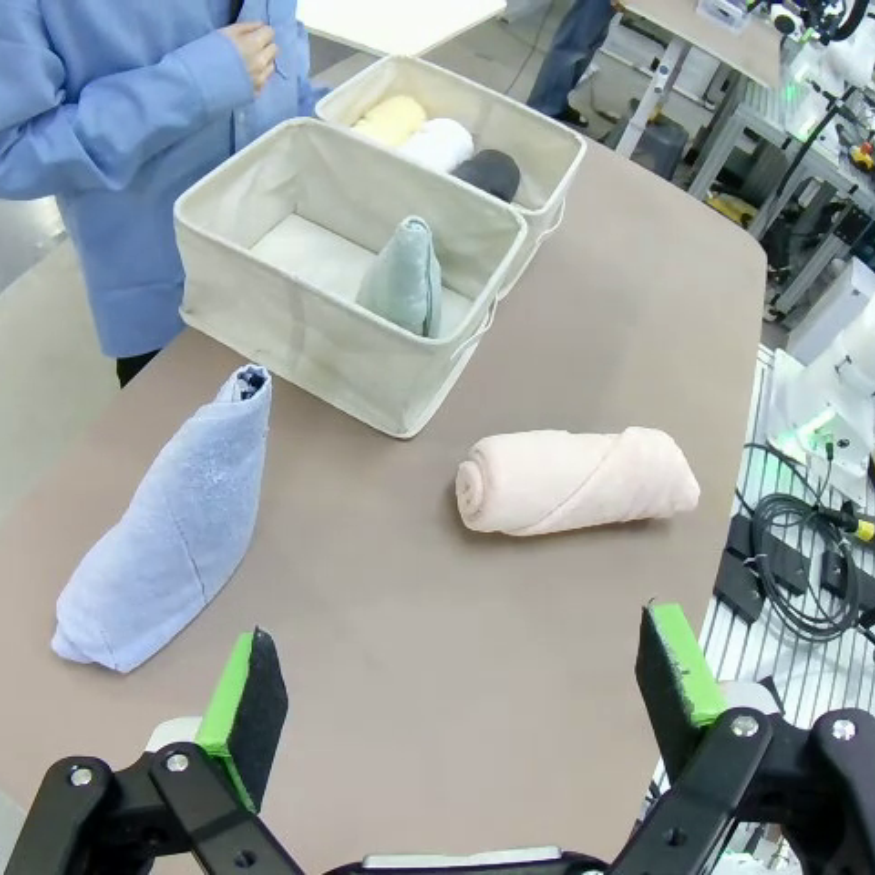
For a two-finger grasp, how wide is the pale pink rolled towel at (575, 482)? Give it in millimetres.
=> 85 millimetres
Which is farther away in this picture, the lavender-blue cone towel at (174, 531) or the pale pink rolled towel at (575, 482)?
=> the pale pink rolled towel
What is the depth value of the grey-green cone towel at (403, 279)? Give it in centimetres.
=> 55.8 centimetres
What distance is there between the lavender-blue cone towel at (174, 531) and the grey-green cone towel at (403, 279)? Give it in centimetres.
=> 28.8 centimetres
